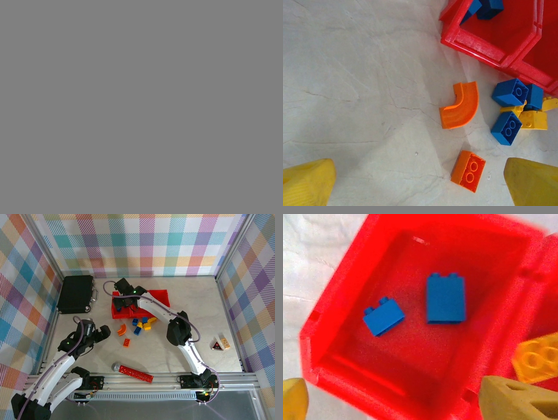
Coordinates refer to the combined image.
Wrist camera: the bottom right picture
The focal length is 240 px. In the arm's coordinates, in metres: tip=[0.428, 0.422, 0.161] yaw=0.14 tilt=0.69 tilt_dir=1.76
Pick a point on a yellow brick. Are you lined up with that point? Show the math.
Yellow brick: at (550, 357)
Going straight down, the gripper lands at: (399, 371)
Error right in the picture ≈ 0.127 m
Error up in the picture ≈ 0.010 m
Picture right, in the arm's axes = (cos(yaw), sin(yaw)) = (cos(0.14), sin(0.14)) = (0.990, 0.140)
Picture up, in the arm's axes = (-sin(yaw), cos(yaw)) = (-0.140, 0.990)
Move = error right · picture right + error up · picture up = 0.127 · (0.990, 0.140) + 0.010 · (-0.140, 0.990) = (0.124, 0.028) m
New position = tip + move = (0.428, 0.422) + (0.124, 0.028) = (0.552, 0.450) m
Length of the move = √(0.124² + 0.028²) = 0.127 m
Lined up (within 0.02 m)? 0.127 ≥ 0.02, so no
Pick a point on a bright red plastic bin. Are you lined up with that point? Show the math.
Bright red plastic bin: at (350, 270)
Going straight down, the gripper lands at: (399, 371)
Error right in the picture ≈ -0.031 m
Error up in the picture ≈ 0.073 m
Picture right, in the arm's axes = (cos(yaw), sin(yaw)) = (cos(0.14), sin(0.14)) = (0.990, 0.140)
Picture up, in the arm's axes = (-sin(yaw), cos(yaw)) = (-0.140, 0.990)
Move = error right · picture right + error up · picture up = -0.031 · (0.990, 0.140) + 0.073 · (-0.140, 0.990) = (-0.041, 0.068) m
New position = tip + move = (0.428, 0.422) + (-0.041, 0.068) = (0.387, 0.490) m
Length of the move = √((-0.041)² + 0.068²) = 0.079 m
Lined up (within 0.02 m)? 0.079 ≥ 0.02, so no
